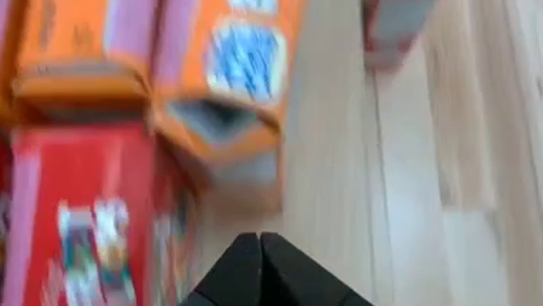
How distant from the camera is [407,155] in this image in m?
0.40

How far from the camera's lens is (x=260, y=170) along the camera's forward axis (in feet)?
0.51

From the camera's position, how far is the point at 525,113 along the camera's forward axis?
417mm

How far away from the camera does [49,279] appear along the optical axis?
10.9 cm

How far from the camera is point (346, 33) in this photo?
268 millimetres

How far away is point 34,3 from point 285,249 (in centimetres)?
10.6

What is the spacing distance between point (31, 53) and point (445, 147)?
35.2cm

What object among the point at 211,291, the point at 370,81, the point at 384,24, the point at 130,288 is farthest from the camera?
the point at 370,81

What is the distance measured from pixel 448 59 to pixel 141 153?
37.1 centimetres

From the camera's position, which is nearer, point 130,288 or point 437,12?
point 130,288

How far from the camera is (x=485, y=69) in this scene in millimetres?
429

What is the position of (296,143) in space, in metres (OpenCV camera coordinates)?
(0.012, -0.005, 0.249)

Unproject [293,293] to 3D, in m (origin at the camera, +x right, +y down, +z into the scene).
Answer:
(0.003, 0.023, 0.074)

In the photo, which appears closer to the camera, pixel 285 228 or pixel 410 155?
pixel 285 228

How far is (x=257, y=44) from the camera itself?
126 millimetres

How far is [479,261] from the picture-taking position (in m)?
0.38

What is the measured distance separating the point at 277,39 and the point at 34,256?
0.284 ft

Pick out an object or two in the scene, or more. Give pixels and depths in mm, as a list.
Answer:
- red boxes [13,244]: 114 mm
